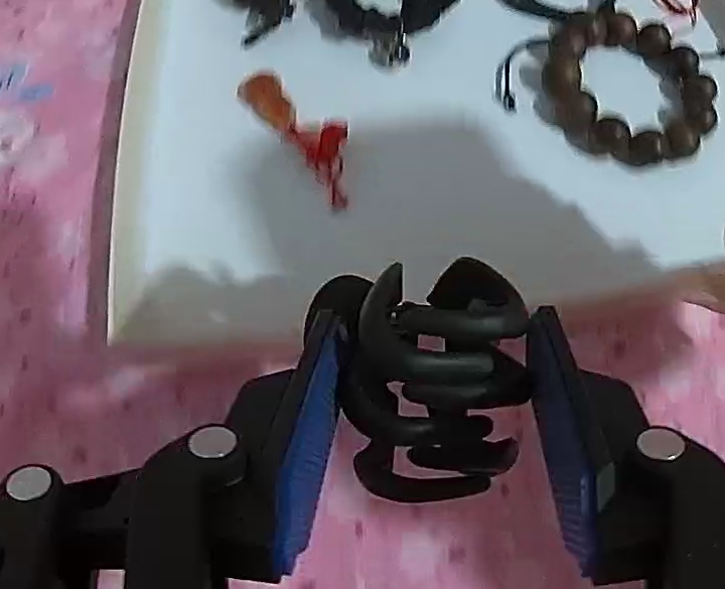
camera depth of the surface at (549, 111):
27 cm.
camera depth of the surface at (414, 233):
25 cm.
camera depth of the surface at (618, 199):
25 cm.
camera depth of the surface at (95, 452):
21 cm.
camera depth of the surface at (602, 431):
8 cm.
